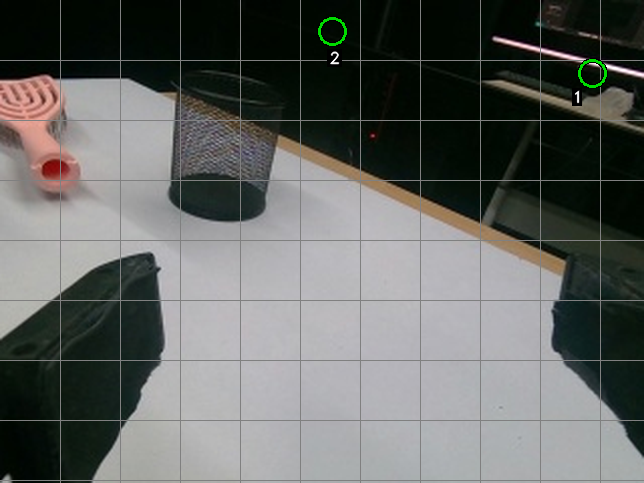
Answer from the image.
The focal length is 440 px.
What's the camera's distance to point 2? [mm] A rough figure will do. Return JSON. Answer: {"answer_mm": 1543}
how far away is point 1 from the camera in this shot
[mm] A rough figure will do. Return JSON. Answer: {"answer_mm": 1399}
